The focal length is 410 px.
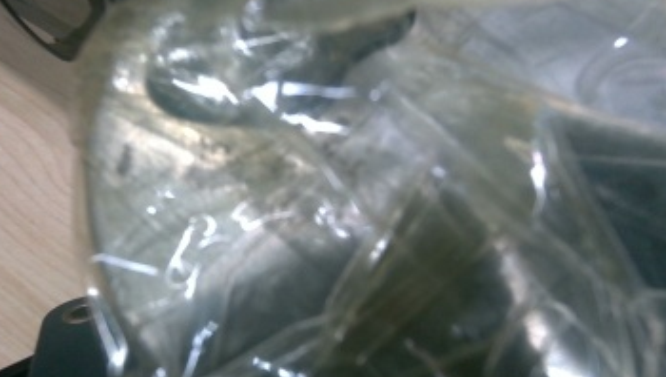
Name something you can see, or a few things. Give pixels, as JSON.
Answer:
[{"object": "close clear jar", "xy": [368, 221]}]

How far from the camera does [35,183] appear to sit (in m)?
0.19

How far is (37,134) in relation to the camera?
0.21m

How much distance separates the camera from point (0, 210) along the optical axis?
0.610ft

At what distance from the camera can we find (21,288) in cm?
17.1

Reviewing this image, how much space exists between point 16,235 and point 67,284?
37 mm

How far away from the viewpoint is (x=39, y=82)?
0.726 ft

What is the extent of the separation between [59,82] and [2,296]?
0.12 metres

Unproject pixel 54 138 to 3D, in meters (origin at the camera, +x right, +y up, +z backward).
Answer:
(-0.144, 0.026, -0.206)

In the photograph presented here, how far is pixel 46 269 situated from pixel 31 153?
65 mm

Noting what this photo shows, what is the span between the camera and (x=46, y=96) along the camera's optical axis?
218mm

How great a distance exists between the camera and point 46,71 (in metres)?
0.23

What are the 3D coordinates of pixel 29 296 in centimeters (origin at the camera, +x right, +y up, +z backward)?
(-13.2, -4.7, -17.0)

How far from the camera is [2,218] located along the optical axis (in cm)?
18.5
